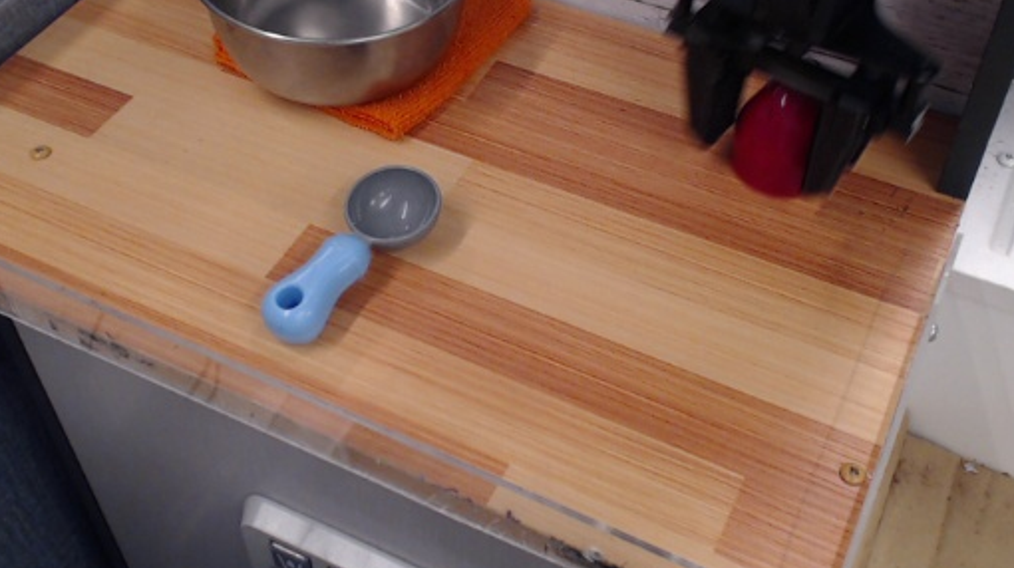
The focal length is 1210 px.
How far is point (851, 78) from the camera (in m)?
0.435
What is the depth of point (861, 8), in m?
0.435
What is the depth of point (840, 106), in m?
0.425
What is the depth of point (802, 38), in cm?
42.2
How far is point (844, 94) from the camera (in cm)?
42.8
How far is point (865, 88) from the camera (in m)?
0.424
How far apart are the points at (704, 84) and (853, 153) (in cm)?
6.2
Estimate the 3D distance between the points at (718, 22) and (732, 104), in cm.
4.5
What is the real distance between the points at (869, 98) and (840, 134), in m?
0.018
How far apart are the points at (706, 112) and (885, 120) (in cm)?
7.0
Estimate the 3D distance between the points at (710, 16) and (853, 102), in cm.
6.4
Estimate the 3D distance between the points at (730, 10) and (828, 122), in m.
0.057
